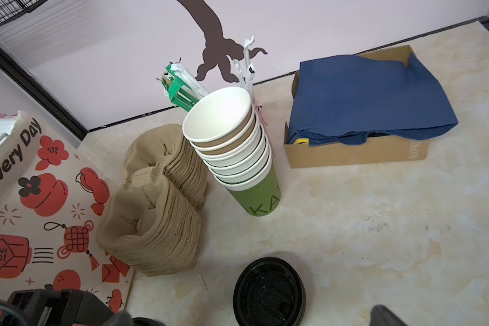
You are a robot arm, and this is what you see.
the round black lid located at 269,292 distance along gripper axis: 6.5 inches
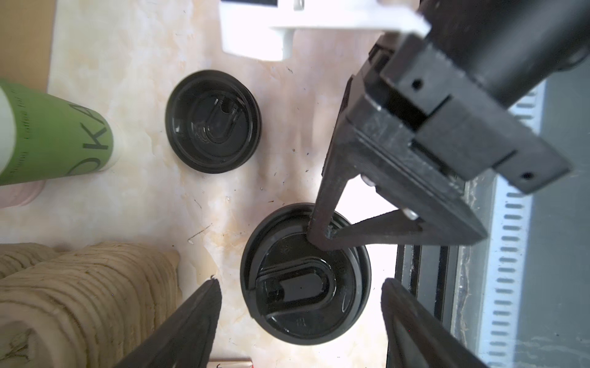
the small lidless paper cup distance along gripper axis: 4.1 inches
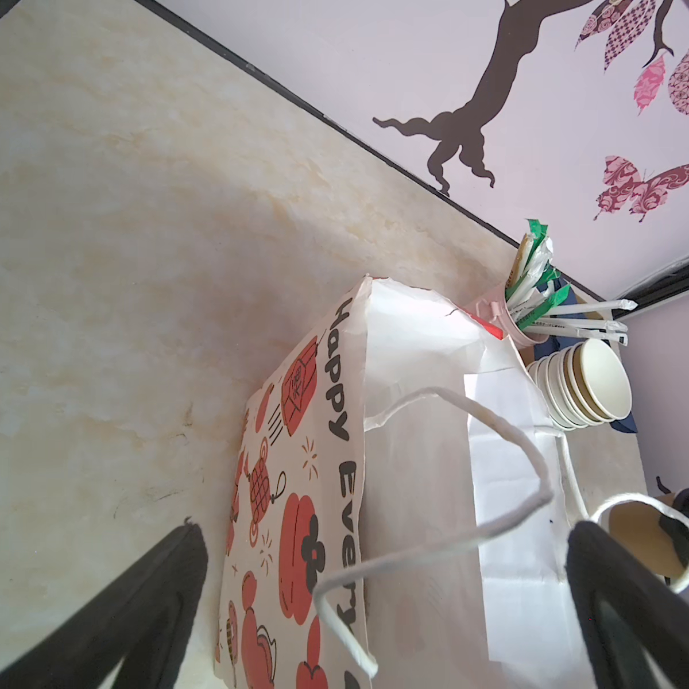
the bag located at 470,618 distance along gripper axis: 2.7 inches
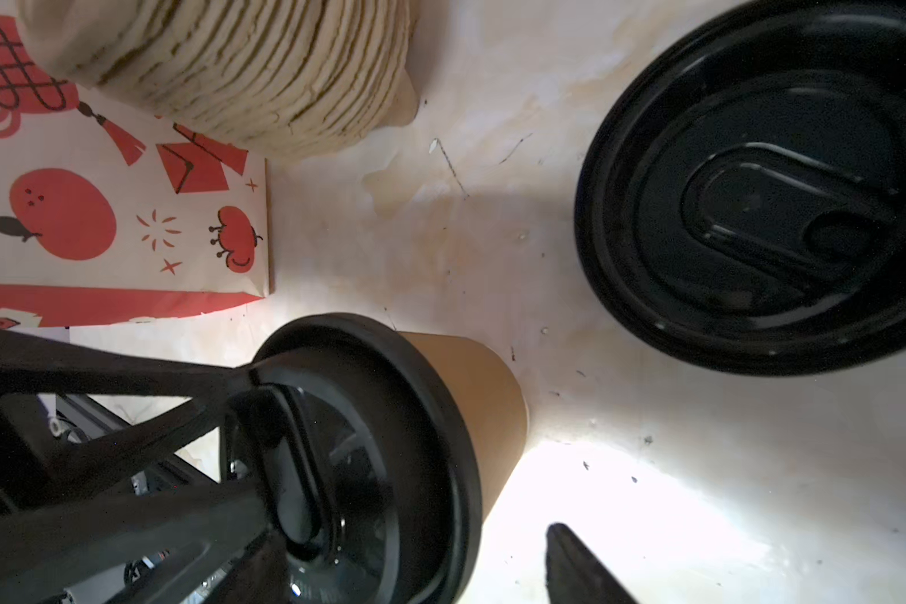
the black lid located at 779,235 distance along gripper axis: 1.9 inches
